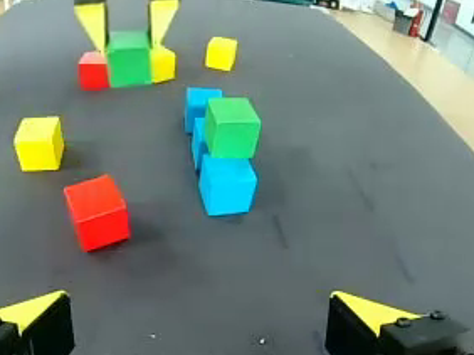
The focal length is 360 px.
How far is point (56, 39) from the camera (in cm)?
44.8
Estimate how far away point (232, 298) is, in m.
0.191
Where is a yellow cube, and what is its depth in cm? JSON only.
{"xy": [39, 138], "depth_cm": 23.3}
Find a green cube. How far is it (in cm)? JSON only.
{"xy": [232, 125], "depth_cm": 21.9}
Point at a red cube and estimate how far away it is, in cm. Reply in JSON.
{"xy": [94, 201], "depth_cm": 19.6}
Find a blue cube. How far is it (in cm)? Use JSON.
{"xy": [226, 184], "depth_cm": 22.3}
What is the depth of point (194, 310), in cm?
18.3
